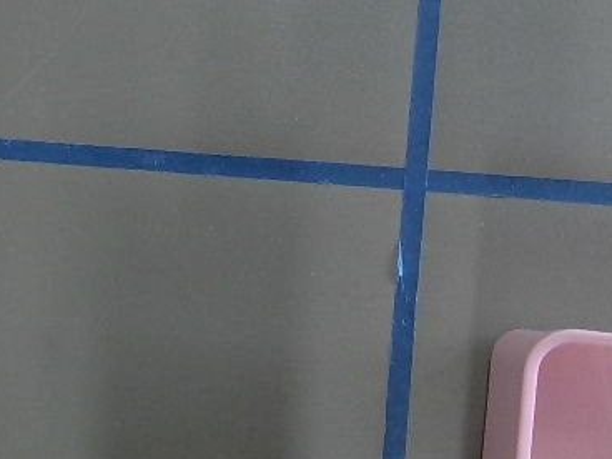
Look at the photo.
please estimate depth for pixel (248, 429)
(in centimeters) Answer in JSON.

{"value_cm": 34.9}

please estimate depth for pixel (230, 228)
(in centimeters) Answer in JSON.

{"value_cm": 35.2}

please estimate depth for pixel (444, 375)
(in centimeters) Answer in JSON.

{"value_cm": 34.5}

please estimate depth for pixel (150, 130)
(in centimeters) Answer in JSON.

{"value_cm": 35.5}

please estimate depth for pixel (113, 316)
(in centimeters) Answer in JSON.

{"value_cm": 35.4}

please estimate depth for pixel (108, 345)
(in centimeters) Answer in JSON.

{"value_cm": 35.4}

